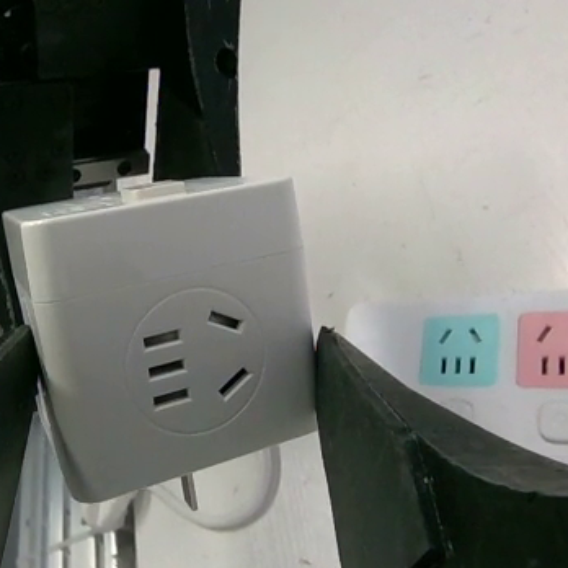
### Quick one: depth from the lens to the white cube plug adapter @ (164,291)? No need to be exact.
5 inches

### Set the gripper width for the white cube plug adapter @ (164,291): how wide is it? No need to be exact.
2 inches

